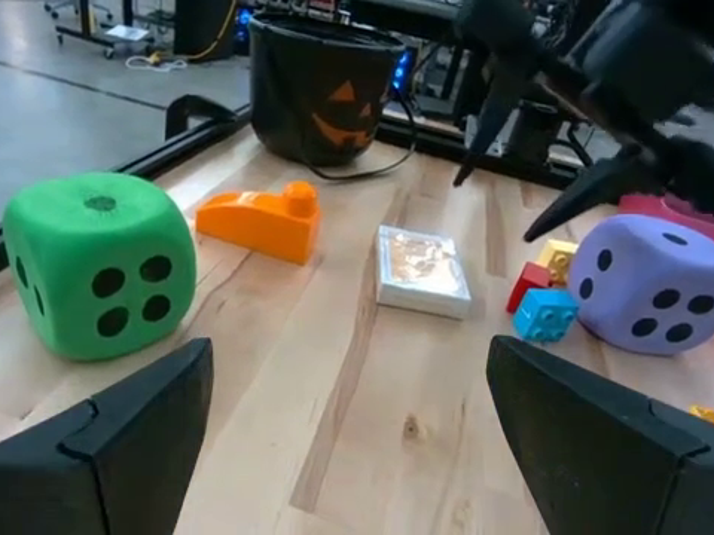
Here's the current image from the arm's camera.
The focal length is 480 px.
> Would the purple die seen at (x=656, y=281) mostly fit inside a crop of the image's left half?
no
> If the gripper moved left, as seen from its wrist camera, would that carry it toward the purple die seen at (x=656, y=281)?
no
